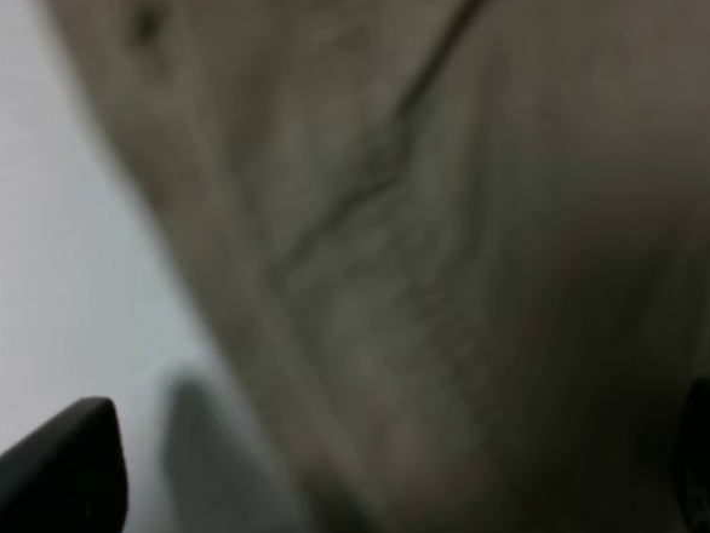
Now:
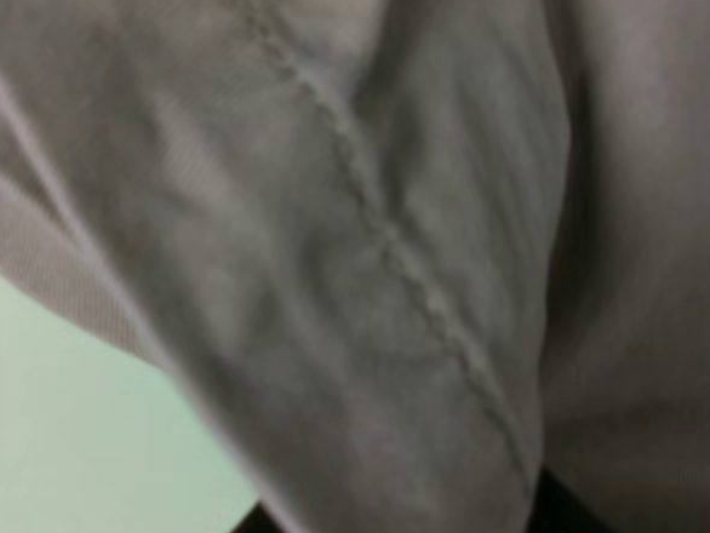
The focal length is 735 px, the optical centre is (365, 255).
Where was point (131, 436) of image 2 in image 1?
out of view
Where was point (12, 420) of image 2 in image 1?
out of view
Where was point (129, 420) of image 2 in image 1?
out of view
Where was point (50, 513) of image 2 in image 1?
out of view
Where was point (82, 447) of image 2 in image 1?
out of view
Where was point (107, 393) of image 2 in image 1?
out of view
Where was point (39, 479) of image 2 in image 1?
out of view
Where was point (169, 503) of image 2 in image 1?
out of view
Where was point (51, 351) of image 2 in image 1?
out of view
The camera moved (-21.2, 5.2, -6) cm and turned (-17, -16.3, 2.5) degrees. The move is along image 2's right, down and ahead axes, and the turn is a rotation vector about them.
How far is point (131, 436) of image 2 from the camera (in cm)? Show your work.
In image 1: out of view, so can't triangulate
Estimated depth ≈ 25.9 cm
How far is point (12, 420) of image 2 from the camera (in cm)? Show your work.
In image 1: out of view, so can't triangulate
Estimated depth ≈ 26.0 cm
